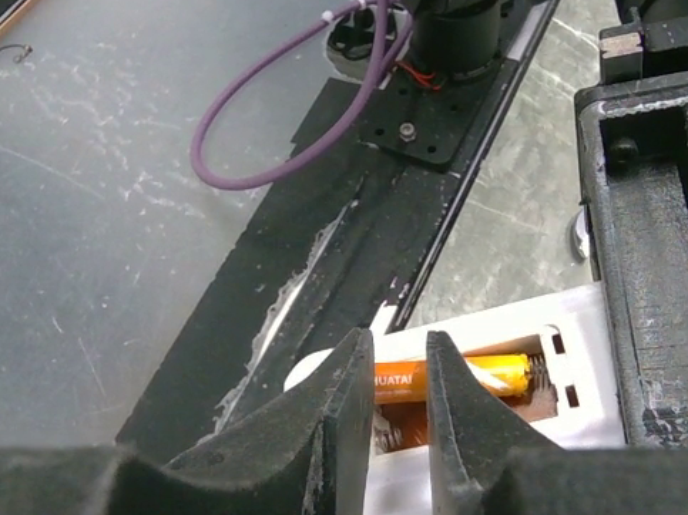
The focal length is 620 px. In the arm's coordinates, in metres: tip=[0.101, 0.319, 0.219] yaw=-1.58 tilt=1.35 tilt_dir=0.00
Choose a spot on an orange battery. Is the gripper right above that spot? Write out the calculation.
Orange battery: at (500, 370)
Where the gripper would land: (399, 356)
Gap right in the picture ≈ 0.024 m
Gap up in the picture ≈ -0.005 m
Picture right, in the arm's axes = (cos(yaw), sin(yaw)) = (cos(-1.58), sin(-1.58)) = (-0.009, -1.000)
Picture up, in the arm's axes = (-sin(yaw), cos(yaw)) = (1.000, -0.009)
Move = gap right × picture right + gap up × picture up = 0.024 × (-0.009, -1.000) + (-0.005) × (1.000, -0.009) = (-0.005, -0.024) m
Goal = tip + move = (0.101, 0.319) + (-0.005, -0.024) = (0.096, 0.295) m
Length of the move = √((-0.005)² + (-0.024)²) = 0.025 m
Lined up (within 0.02 m)? 0.025 ≥ 0.02, so no
